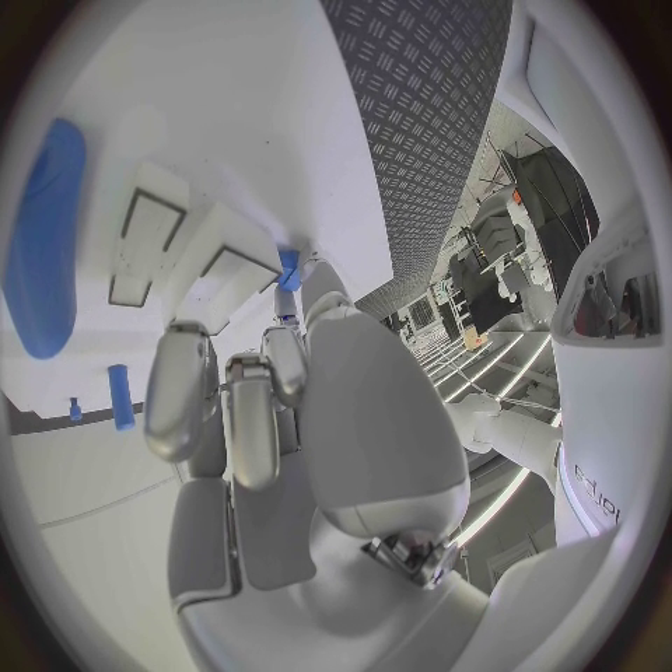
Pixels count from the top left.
Between pixel 289,156 and pixel 402,221, what's the distance? In mm, please. Just the number. -> 117
how far away is pixel 368,136 from the camera in this shot
In mm, please. Just the number. -> 71
pixel 303,200 further from lens than pixel 434,220
Write 1 for yes and 0 for no. -> 0
How far from the camera would you say pixel 289,156 is? In mm, please. Just the number. -> 64
In terms of distance from the camera, does pixel 402,221 exceed pixel 165,289? Write 1 for yes and 0 for no. -> 1
